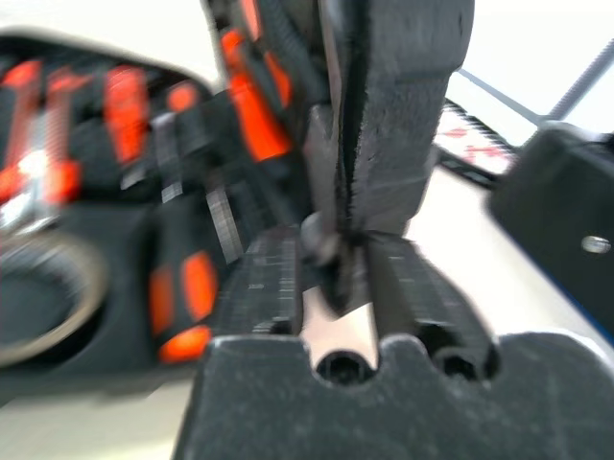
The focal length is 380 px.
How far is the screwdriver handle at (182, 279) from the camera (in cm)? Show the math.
True span ≈ 2.7 cm
Edge pixels: (150, 279), (216, 279)
Span in the image = 216 - 150 = 66 px
Distance = focal length * true span / span in the image = 380 * 2.7 / 66 = 15.5 cm
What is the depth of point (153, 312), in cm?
14.5
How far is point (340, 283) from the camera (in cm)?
12.6
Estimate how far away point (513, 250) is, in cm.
35.0
